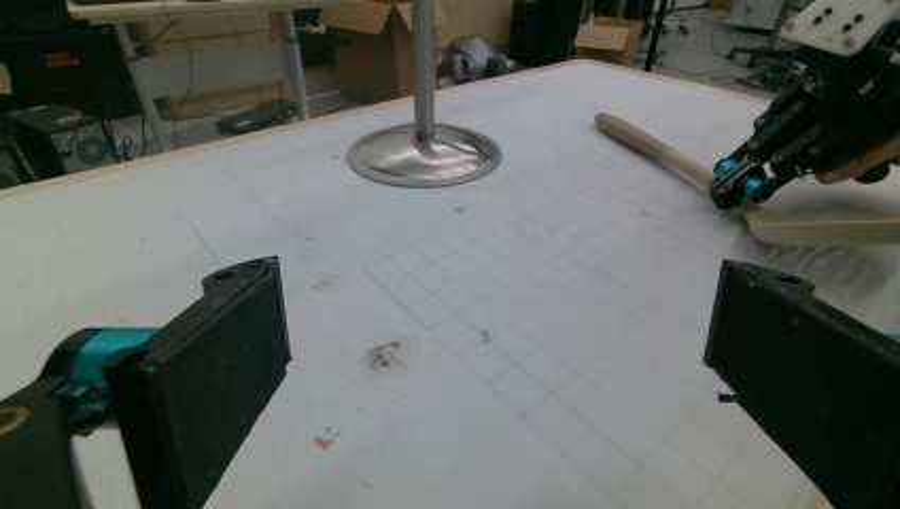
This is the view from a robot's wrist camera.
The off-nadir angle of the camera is 54 degrees.
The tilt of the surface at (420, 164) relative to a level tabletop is 4 degrees.
